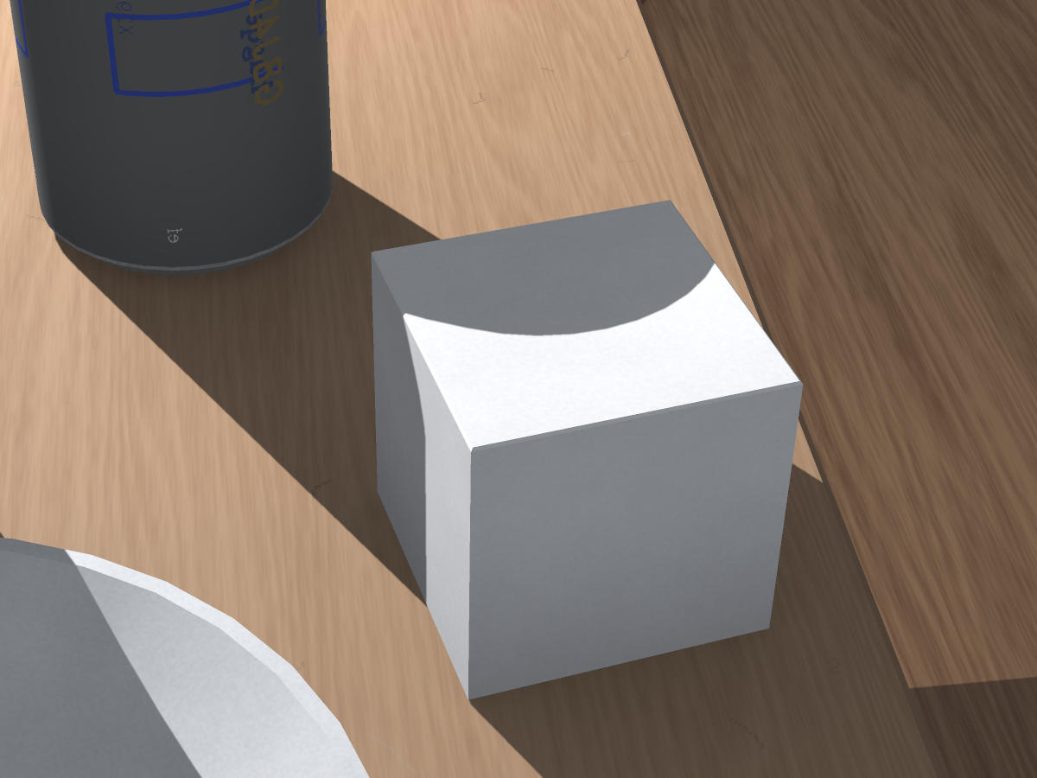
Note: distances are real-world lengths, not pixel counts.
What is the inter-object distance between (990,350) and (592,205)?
1.59 metres

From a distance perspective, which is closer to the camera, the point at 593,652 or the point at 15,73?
the point at 593,652

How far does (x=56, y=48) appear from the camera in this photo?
41.4 centimetres

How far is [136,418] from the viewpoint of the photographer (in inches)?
16.07

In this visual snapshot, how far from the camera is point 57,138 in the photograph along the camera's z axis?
0.43 meters

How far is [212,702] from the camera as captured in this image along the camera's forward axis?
1.067 feet

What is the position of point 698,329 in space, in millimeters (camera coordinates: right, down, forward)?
(30, -10, 341)

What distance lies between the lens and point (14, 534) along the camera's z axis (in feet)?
1.25

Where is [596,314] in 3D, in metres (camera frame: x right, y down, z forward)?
(0.013, -0.013, 0.344)

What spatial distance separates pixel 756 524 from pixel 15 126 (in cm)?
23.3

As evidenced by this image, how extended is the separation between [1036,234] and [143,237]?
6.044ft

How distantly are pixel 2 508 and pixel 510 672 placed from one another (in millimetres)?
106

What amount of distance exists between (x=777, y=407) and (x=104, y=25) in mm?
162

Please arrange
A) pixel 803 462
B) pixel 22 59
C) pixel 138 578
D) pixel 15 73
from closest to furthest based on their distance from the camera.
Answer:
1. pixel 138 578
2. pixel 803 462
3. pixel 22 59
4. pixel 15 73

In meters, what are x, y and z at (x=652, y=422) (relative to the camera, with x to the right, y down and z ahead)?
(0.021, 0.005, 0.325)

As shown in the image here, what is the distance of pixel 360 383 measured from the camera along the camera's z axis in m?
0.42

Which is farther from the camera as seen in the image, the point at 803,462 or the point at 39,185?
the point at 39,185

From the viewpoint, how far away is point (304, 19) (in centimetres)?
42.5

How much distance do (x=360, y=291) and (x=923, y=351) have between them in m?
1.61

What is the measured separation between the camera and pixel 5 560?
34.3 centimetres

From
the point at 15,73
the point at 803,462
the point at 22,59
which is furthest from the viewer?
the point at 15,73

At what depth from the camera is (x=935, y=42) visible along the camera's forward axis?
8.151 ft

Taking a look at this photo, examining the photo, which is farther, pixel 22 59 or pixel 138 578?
pixel 22 59
